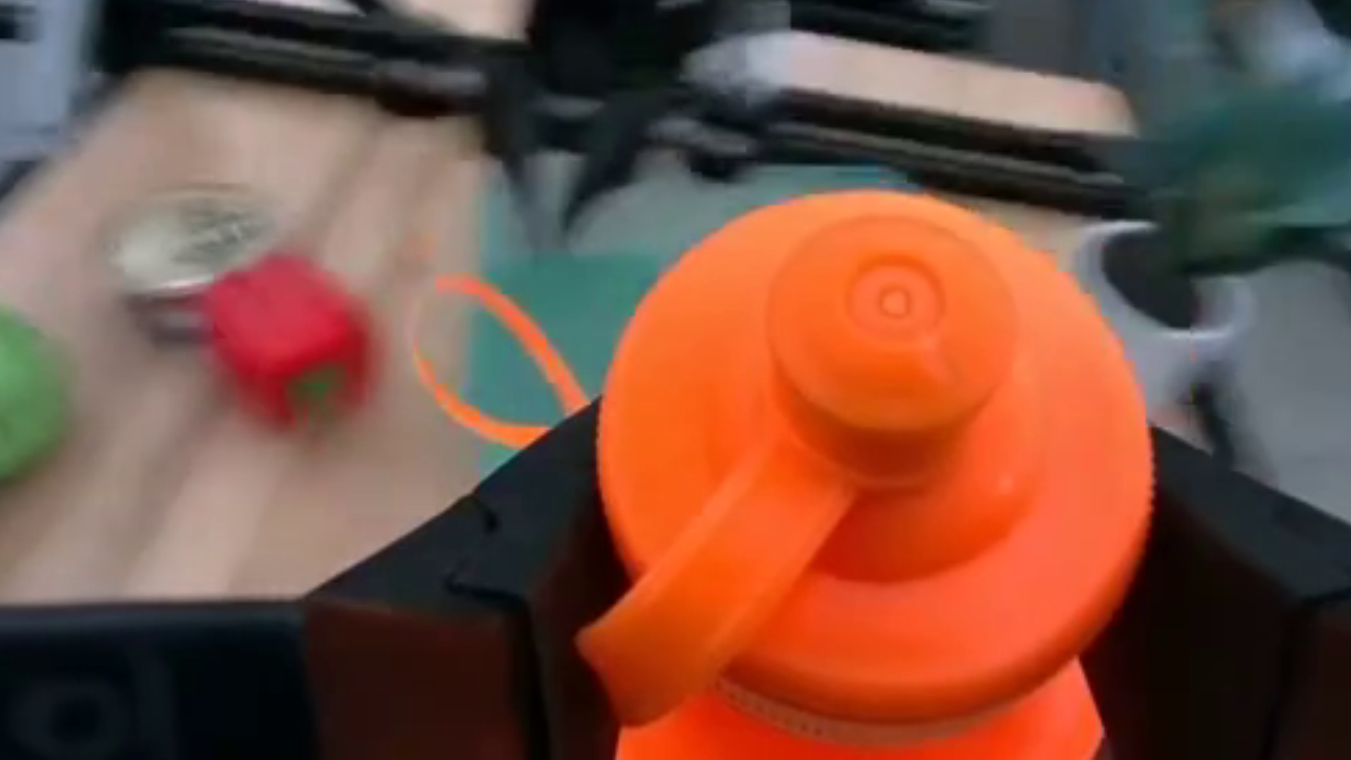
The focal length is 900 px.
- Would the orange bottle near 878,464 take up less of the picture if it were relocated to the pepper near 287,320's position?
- Yes
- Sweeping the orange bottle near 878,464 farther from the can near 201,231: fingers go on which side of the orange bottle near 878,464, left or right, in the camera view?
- Left
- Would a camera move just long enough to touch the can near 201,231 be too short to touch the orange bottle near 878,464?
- No
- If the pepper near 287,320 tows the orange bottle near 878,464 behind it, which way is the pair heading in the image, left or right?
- Left
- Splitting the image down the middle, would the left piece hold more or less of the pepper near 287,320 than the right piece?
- More
